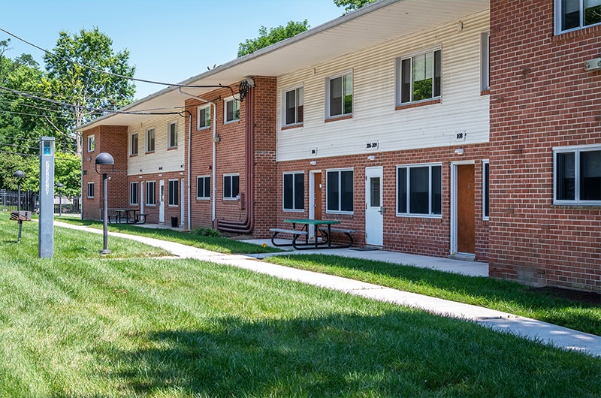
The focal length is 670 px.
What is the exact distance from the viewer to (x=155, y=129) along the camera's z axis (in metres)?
34.5

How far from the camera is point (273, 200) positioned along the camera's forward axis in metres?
22.8

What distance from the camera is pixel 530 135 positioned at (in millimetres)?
11320

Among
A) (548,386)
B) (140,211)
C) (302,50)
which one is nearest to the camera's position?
(548,386)

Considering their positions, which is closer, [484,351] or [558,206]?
[484,351]

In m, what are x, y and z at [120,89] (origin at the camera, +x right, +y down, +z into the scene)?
(-17.75, -10.78, 65.62)

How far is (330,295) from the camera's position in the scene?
9.63 meters

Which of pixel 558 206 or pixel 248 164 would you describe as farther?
pixel 248 164

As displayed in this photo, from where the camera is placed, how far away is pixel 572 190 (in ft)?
35.3

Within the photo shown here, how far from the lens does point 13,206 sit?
52188 mm

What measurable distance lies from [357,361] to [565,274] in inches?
240

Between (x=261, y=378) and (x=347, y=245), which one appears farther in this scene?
(x=347, y=245)

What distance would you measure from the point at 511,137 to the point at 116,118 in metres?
26.7

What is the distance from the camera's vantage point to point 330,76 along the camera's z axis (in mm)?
19953

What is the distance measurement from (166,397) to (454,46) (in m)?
12.3

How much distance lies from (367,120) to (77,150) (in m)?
50.2

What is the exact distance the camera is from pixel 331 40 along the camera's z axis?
17.2 meters

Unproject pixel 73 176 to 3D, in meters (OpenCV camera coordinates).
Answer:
(-17.58, -1.72, 51.62)

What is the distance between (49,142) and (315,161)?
871 cm

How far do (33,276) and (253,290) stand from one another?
13.1 feet

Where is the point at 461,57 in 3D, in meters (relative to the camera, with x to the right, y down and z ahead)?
(3.65, -3.21, 15.06)

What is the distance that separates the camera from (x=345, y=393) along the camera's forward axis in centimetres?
507

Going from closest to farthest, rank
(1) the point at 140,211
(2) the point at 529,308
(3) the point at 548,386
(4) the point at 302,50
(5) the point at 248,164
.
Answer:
1. (3) the point at 548,386
2. (2) the point at 529,308
3. (4) the point at 302,50
4. (5) the point at 248,164
5. (1) the point at 140,211
